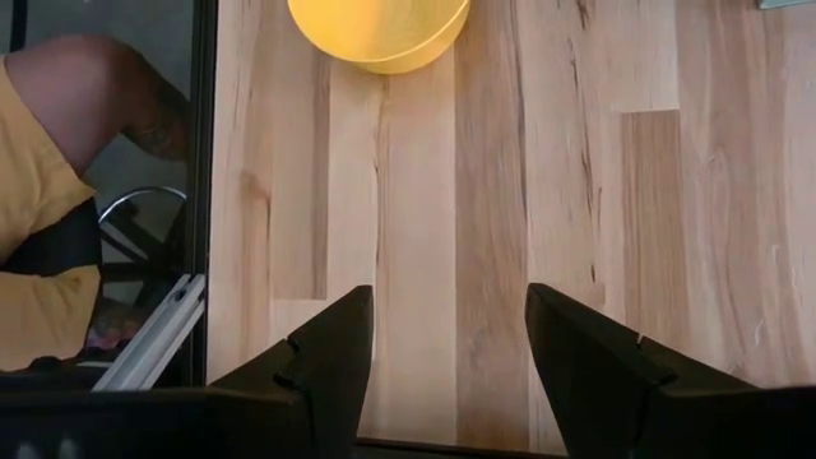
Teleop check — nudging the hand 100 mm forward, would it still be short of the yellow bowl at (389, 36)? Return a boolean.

true

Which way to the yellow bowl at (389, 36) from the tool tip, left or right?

left

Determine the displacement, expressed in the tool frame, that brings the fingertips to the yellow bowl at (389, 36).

28 mm to the left, 81 mm up, 213 mm forward

